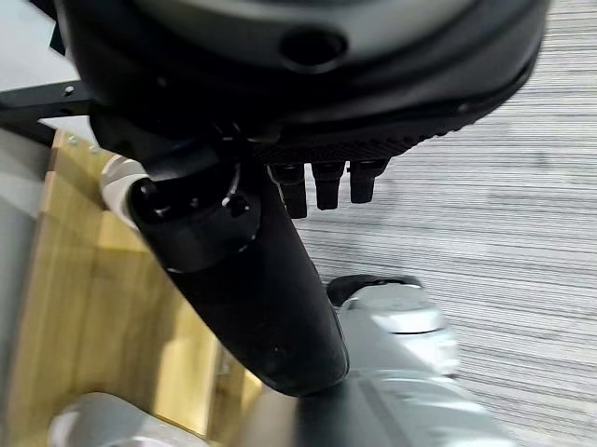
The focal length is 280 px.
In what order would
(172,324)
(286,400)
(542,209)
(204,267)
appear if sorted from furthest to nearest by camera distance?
(542,209) → (172,324) → (286,400) → (204,267)

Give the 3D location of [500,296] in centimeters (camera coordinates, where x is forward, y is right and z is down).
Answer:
(53.8, 39.4, 12.6)

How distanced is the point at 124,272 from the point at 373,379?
0.395 metres

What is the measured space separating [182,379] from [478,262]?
0.561 metres

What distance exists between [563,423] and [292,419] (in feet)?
2.182

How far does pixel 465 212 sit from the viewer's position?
571 mm

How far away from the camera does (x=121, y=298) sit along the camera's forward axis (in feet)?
1.351

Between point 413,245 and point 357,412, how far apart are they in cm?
50.9

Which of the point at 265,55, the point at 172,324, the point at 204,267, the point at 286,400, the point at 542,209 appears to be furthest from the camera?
the point at 542,209

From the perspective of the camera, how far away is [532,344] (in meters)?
0.515

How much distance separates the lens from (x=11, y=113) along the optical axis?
18.8 centimetres

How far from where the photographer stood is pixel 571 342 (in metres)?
0.500

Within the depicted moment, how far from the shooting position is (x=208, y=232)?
0.066 meters

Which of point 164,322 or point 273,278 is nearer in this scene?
point 273,278

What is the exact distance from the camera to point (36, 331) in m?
0.372

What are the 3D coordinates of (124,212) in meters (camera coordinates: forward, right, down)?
(0.361, -0.222, -0.024)

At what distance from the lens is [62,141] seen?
1.243 ft

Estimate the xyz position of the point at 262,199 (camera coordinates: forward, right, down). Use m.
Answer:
(0.072, -0.009, -0.008)

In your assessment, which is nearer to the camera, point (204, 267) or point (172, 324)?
point (204, 267)

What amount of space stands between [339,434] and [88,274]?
1.500 feet

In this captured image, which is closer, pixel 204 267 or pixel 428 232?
pixel 204 267

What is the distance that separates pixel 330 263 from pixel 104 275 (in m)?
0.418

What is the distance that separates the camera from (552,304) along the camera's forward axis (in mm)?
515
